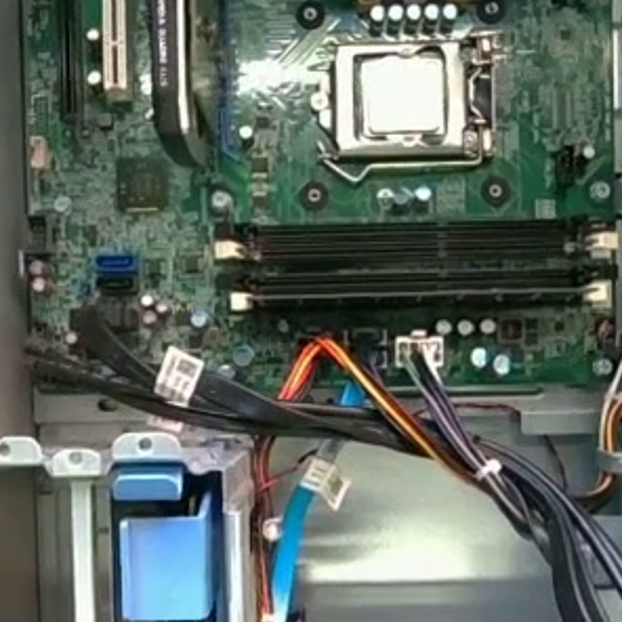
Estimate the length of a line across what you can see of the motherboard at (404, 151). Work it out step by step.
Physical size ≈ 24.2 cm
Endpoints: (28, 151), (612, 151)
Apparent size = 612 - 28 = 584 px
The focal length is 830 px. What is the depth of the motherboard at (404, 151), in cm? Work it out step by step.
Distance from the camera = focal length * physical size / apparent size = 830 * 24.2 / 584 = 34.4 cm
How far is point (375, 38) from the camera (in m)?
0.342
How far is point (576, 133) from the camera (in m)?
0.344
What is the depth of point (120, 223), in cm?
34.7
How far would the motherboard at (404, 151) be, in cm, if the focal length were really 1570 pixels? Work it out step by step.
Distance from the camera = focal length * physical size / apparent size = 1570 * 24.2 / 584 = 65.1 cm
